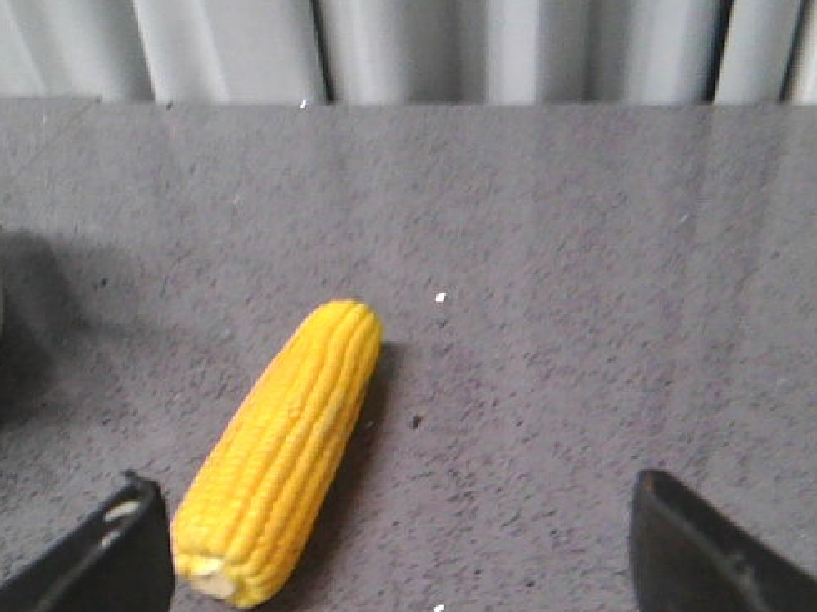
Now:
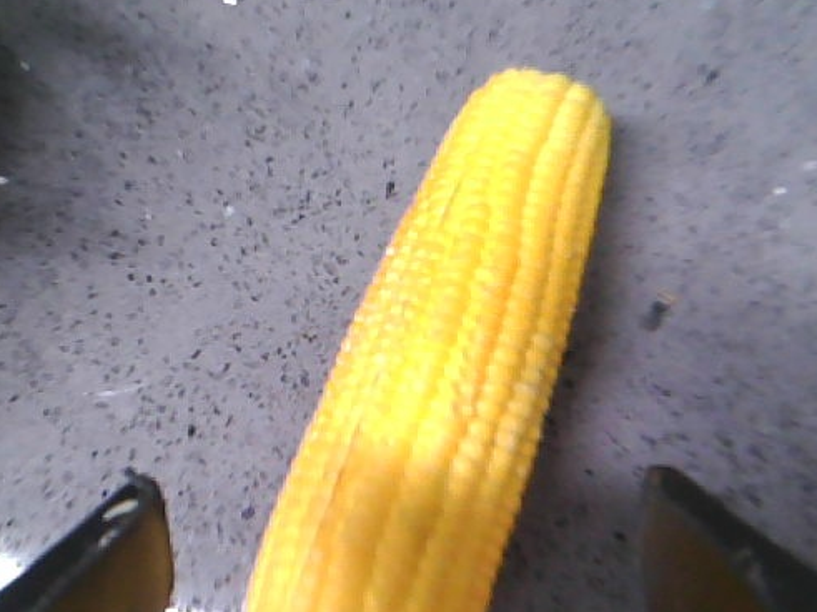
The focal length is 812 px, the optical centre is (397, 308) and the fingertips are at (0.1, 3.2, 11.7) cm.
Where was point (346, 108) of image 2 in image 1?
[249, 348]
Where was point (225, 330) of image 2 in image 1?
[169, 449]
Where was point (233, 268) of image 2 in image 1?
[177, 421]
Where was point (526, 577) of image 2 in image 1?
[341, 548]
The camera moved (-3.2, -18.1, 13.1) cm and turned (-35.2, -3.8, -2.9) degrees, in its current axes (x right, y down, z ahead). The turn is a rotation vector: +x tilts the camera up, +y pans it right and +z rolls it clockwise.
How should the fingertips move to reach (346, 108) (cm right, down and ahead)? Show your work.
Match in image 1: (249, 348)
Lens distortion: small
With the camera's turn undone = (249, 348) rotated by (35.2, 3.8, 2.9) degrees = (296, -212)
Parallax in y = -212 − 108 = -320 px
Pixels from centre = -212 − 308 = -520 px
Depth = (focal length × move down − pixels from centre × move ahead) / parallax = (812 × (-18.1) − (-520) × 13.1) / (-320) = (-14697.2 − (-6812)) / (-320) = -7885.2 / (-320) = 24.6 cm
Right of the camera = (x − centre x) × depth / focal length = (346 − 397) × 24.6 / 812 = -1.5 cm
Down from the camera = (y − centre y) × depth / focal length = (108 − 308) × 24.6 / 812 = -6.1 cm
Offset = (right, down, depth) − fingertips = (-1.5, -6.1, 24.6) − (0.1, 3.2, 11.7) = (-1.6, -9.3, 12.9) cm
Between the fingers? no
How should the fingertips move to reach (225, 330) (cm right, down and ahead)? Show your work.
Match in image 1: (169, 449)
Lens distortion: small
With the camera's turn undone = (169, 449) rotated by (35.2, 3.8, 2.9) degrees = (216, -87)
Parallax in y = -87 − 330 = -417 px
Pixels from centre = -87 − 308 = -395 px
Depth = (focal length × move down − pixels from centre × move ahead) / parallax = (812 × (-18.1) − (-395) × 13.1) / (-417) = (-14697.2 − (-5174.5)) / (-417) = -9522.7 / (-417) = 22.8 cm
Right of the camera = (x − centre x) × depth / focal length = (225 − 397) × 22.8 / 812 = -4.8 cm
Down from the camera = (y − centre y) × depth / focal length = (330 − 308) × 22.8 / 812 = 0.6 cm
Offset = (right, down, depth) − fingertips = (-4.8, 0.6, 22.8) − (0.1, 3.2, 11.7) = (-4.9, -2.6, 11.1) cm
Between the fingers? no
